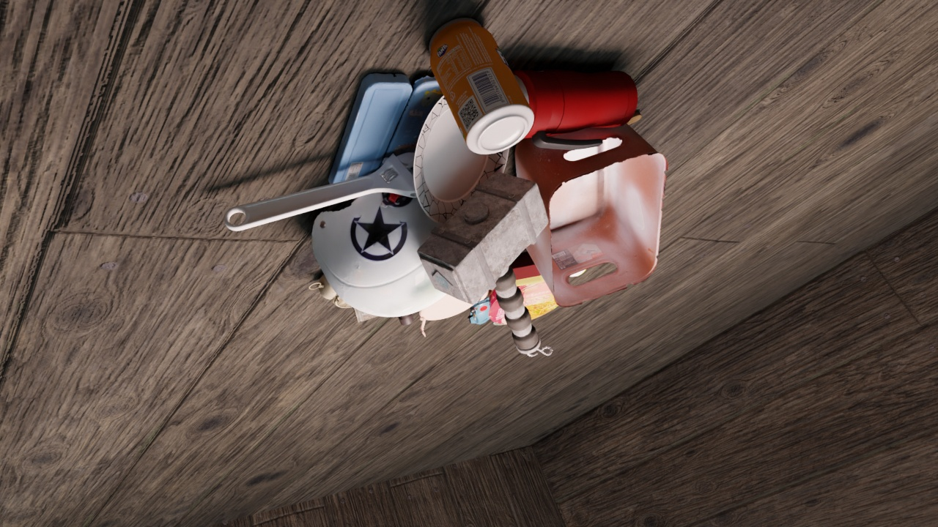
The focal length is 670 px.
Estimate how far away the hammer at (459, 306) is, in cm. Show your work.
Edge pixels: (401, 323), (529, 257)
True size across the line of sight ≈ 26.8 cm
Apparent size = √((529 − 401)² + (323 − 257)²) = 144 px
Distance = focal length × true size / apparent size = 670 × 26.8 / 144 = 124.7 cm
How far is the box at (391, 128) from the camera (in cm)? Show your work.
Edge pixels: (328, 181), (434, 79)
True size across the line of sight ≈ 19.1 cm
Apparent size = √((434 − 328)² + (181 − 79)²) = 147 px
Distance = focal length × true size / apparent size = 670 × 19.1 / 147 = 87.1 cm
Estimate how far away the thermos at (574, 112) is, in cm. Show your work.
Edge pixels: (529, 105), (637, 105)
True size across the line of sight ≈ 14.2 cm
Apparent size = 637 − 529 = 108 px
Distance = focal length × true size / apparent size = 670 × 14.2 / 108 = 88.1 cm
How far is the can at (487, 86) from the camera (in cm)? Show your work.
Edge pixels: (450, 21), (509, 148)
True size across the line of sight ≈ 15.5 cm
Apparent size = √((509 − 450)² + (148 − 21)²) = 140 px
Distance = focal length × true size / apparent size = 670 × 15.5 / 140 = 74.2 cm
